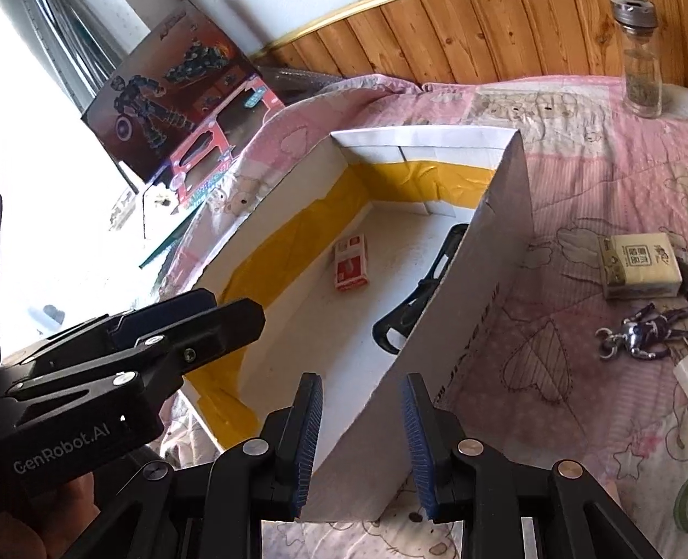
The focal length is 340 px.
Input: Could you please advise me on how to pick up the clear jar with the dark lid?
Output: Grip its sides gently and keep it upright.
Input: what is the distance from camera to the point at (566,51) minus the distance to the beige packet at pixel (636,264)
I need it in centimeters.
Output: 17.8
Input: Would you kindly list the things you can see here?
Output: Open white box, small red packet, black object, beige packet, small shiny figure, lidded jar, printed toy box, patterned bedding, black grippers.
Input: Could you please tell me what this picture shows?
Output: Black grippers are held around an open white box lined with yellow tape, which sits on pink patterned bedding with a few small items in and around it.
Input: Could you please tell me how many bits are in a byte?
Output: Eight bits.
